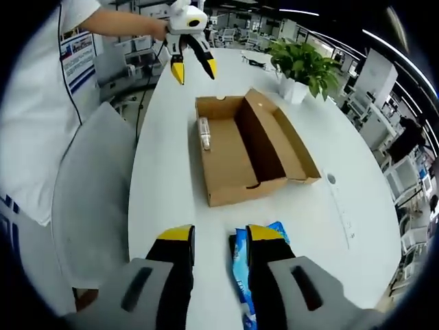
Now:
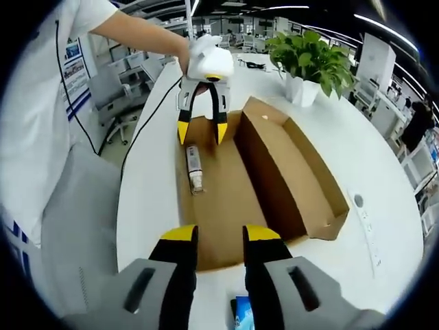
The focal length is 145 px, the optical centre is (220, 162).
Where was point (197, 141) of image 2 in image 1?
[208, 115]
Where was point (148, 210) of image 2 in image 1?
[163, 163]
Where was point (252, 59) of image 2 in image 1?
[254, 57]
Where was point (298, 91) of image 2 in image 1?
[290, 89]
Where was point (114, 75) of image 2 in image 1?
[120, 55]
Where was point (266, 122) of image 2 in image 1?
[260, 108]
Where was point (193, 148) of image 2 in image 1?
[204, 119]
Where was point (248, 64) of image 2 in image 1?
[250, 61]
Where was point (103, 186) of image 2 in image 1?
[123, 142]
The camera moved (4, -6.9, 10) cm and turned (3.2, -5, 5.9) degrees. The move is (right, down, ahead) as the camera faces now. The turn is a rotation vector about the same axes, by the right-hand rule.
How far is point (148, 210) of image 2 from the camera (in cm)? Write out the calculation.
In image 1: (163, 163)
Lens distortion: too large to triangulate
Estimated depth ≈ 27.6 cm
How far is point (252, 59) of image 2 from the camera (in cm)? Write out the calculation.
In image 1: (254, 57)
Lens distortion: too large to triangulate
Estimated depth ≈ 101.5 cm
